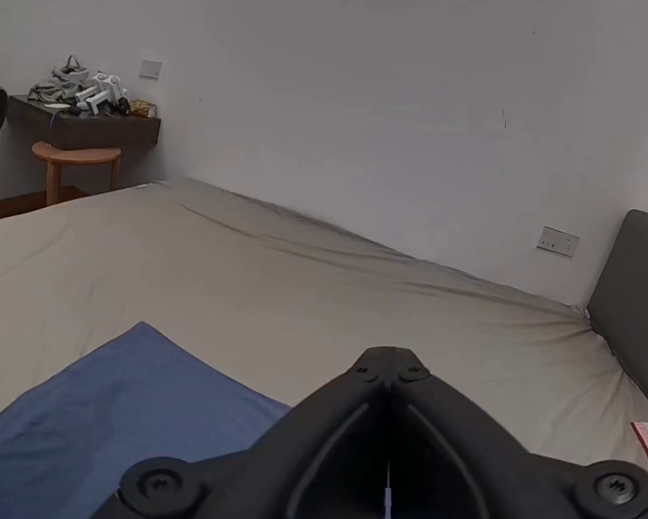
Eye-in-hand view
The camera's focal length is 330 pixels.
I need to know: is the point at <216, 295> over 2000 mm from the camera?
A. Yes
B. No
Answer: B
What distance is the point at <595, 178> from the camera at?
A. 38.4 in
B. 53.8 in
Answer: A
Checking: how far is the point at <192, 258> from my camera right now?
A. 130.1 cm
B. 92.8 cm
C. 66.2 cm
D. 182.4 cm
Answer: B
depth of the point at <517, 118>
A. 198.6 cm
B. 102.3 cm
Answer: B
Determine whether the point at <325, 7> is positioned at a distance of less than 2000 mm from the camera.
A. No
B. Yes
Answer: B
